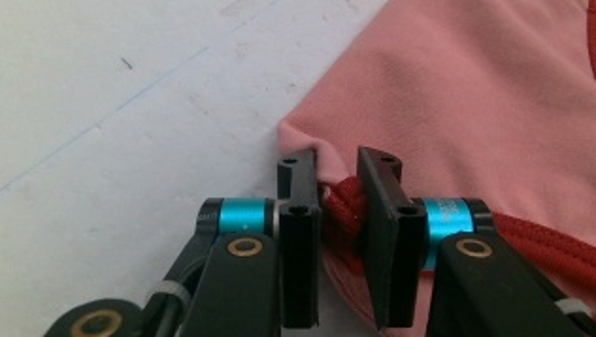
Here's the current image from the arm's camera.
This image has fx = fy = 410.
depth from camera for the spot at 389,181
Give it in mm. 85
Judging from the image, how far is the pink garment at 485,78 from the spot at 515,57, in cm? 1.3
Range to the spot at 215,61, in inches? 5.3
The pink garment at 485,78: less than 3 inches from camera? nope
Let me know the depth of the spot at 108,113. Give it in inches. 4.8
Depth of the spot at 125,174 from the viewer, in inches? 4.5
